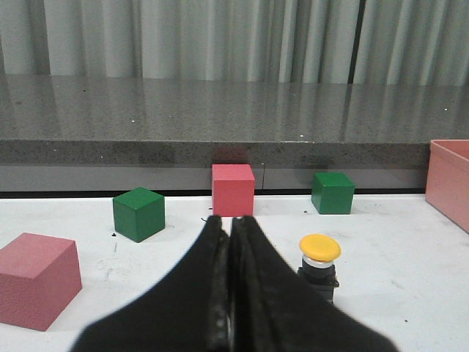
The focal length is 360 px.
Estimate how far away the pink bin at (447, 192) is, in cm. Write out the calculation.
Actual span ≈ 12.1 cm
Edges: (447, 140), (447, 215)
Span in the image = 215 − 140 = 75 px
Distance = focal length × actual span / span in the image = 360 × 12.1 / 75 = 58.1 cm
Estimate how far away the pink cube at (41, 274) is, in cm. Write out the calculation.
Actual span ≈ 8.8 cm
Edges: (41, 235), (41, 330)
Span in the image = 330 − 235 = 95 px
Distance = focal length × actual span / span in the image = 360 × 8.8 / 95 = 33.3 cm
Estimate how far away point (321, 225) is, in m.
0.520
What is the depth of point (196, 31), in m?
1.113
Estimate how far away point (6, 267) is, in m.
0.320
